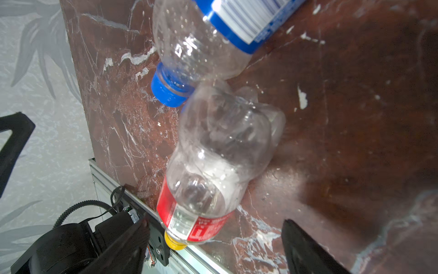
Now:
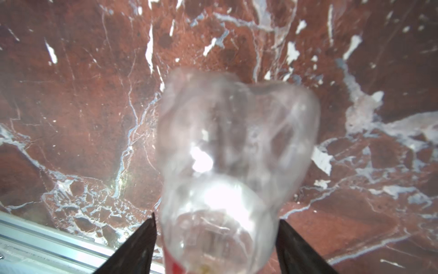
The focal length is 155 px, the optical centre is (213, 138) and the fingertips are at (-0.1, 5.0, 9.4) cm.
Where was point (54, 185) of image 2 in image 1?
[252, 233]
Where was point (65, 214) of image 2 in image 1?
[254, 266]
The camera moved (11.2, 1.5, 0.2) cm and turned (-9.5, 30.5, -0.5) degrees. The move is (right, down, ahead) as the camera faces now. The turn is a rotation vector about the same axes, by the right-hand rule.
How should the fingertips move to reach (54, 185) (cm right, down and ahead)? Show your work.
Match in image 1: (252, 233)
Lens distortion: small
With the camera's turn undone = (252, 233) rotated by (9.5, -30.5, 0.5) degrees = (167, 201)
Disparity in x = 167 - 54 = 113 px
Pixels from centre = 167 - 213 = -46 px
Depth = (focal length · move right - pixels from centre · move ahead) / disparity = (155 · 11.2 - (-46) · 0.2) / 113 = (1736 - (-9.2)) / 113 = 1745.2 / 113 = 15.4 cm
Right of the camera ≈ -15.9 cm
Down from the camera ≈ 4.4 cm
Offset = (right, down, depth) - fingertips = (-15.9, 4.4, 15.4) - (-0.1, 5.0, 9.4) = (-15.8, -0.6, 6.0) cm
Would the fingertips close on that exact spot? no
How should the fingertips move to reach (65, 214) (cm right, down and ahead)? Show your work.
Match in image 1: (254, 266)
Lens distortion: small
With the camera's turn undone = (254, 266) rotated by (9.5, -30.5, 0.5) degrees = (168, 228)
Disparity in x = 168 - 65 = 103 px
Pixels from centre = 168 - 213 = -45 px
Depth = (focal length · move right - pixels from centre · move ahead) / disparity = (155 · 11.2 - (-45) · 0.2) / 103 = (1736 - (-9)) / 103 = 1745 / 103 = 16.9 cm
Right of the camera ≈ -16.2 cm
Down from the camera ≈ 7.9 cm
Offset = (right, down, depth) - fingertips = (-16.2, 7.9, 16.9) - (-0.1, 5.0, 9.4) = (-16.1, 2.9, 7.5) cm
Would the fingertips close on that exact spot? no
